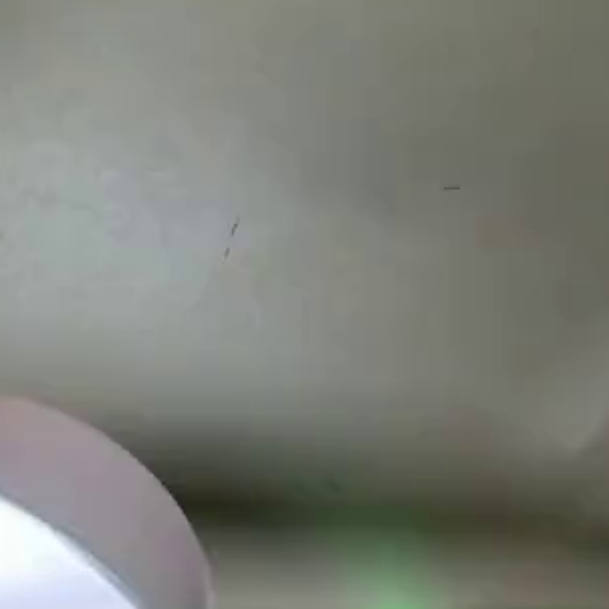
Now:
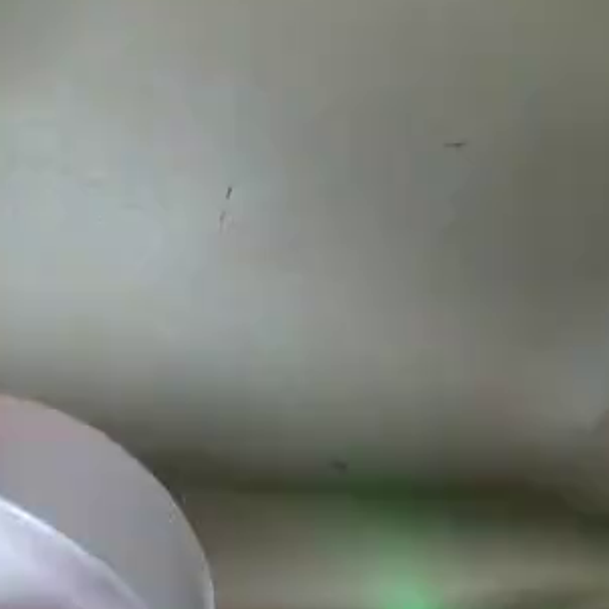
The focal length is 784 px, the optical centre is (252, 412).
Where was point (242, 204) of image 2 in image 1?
[246, 236]
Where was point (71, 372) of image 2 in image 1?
[75, 390]
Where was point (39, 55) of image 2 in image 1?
[54, 94]
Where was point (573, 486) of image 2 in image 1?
[562, 509]
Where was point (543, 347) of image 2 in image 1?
[535, 376]
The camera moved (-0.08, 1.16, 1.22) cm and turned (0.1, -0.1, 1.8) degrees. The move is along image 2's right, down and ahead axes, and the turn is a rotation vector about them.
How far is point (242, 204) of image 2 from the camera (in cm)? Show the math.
Same point in image 1: (246, 236)
Lens distortion: small
With the camera's turn undone = (246, 236) rotated by (-0.1, 0.1, -1.8) degrees = (242, 238)
Shift in y = 238 − 204 = 34 px
Pixels from centre = 238 − 412 = -174 px
Depth = (focal length × move down − pixels from centre × move ahead) ÷ shift = (784 × 1.16 − (-174) × 1.22) ÷ 34 = (909.44 − (-212.28)) ÷ 34 = 1121.72 ÷ 34 = 33.0 cm
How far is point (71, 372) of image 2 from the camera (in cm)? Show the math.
Same point in image 1: (75, 390)
Lens distortion: small
With the camera's turn undone = (75, 390) rotated by (-0.1, 0.1, -1.8) degrees = (76, 397)
Shift in y = 397 − 372 = 25 px
Pixels from centre = 397 − 412 = -15 px
Depth = (focal length × move down − pixels from centre × move ahead) ÷ shift = (784 × 1.16 − (-15) × 1.22) ÷ 25 = (909.44 − (-18.3)) ÷ 25 = 927.74 ÷ 25 = 37.1 cm
